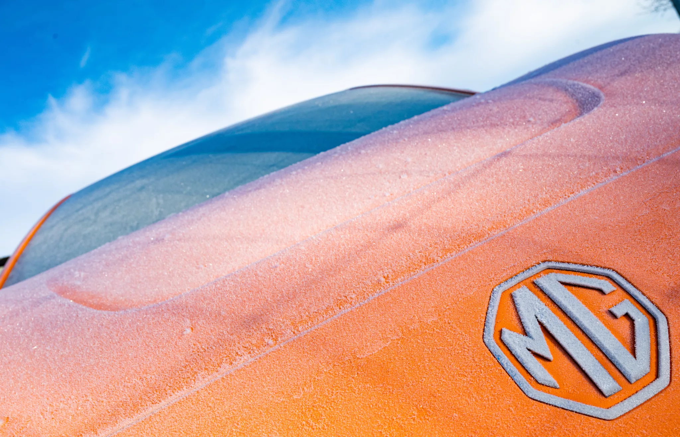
Which sits further from the lens, the silver emblem lettering or the car windscreen? Reply in plain English.
Answer:
The car windscreen, by depth.
Which sits further from the lens, the spot at pixel column 349, row 312 or the octagonal badge outline? Reply in plain English.
Answer:
The spot at pixel column 349, row 312, by depth.
Now find how far the silver emblem lettering near column 570, row 341 is from the octagonal badge outline near column 568, row 402. Report lengths in mm. Reply in plain English.
Answer:
It comes to 36 millimetres.
From the viewpoint of this shot, is the mg badge under 500 millimetres away? Write 1 for yes and 0 for no.
Answer:
1
What's the depth of the spot at pixel column 327, row 350 in this frame, in mm? Reply in plain English.
Answer:
It's roughly 261 millimetres from the lens.
Work out how far the spot at pixel column 510, row 288 is from the camera's viewpoint. Report lengths in mm. Reply in plain English.
Answer:
Its depth is about 276 millimetres.
Depth reading at the spot at pixel column 253, row 353, in mm? Reply in plain English.
Answer:
It's about 267 millimetres away.
The car windscreen near column 215, row 167 and the mg badge near column 579, row 338: distance, in mm? Reply in plain English.
Answer:
roughly 709 millimetres
